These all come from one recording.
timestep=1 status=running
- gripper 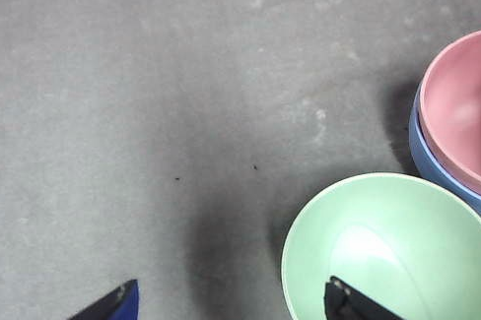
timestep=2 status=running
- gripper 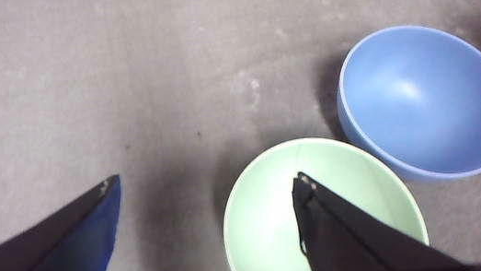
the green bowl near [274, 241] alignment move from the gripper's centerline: Right 0.06 m; down 0.17 m
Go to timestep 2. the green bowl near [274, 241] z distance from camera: 0.37 m
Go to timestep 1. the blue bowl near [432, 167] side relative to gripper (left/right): Right
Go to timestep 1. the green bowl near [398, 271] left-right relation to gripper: Right
